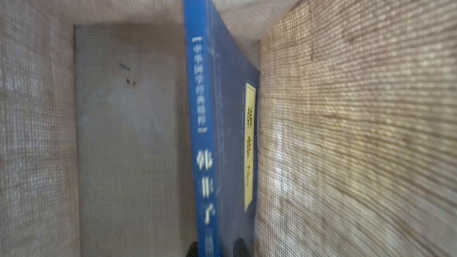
- what depth is the navy book seen at x=206, y=97 at
Measure in inches. Roughly is fine. Just the number.
= 3
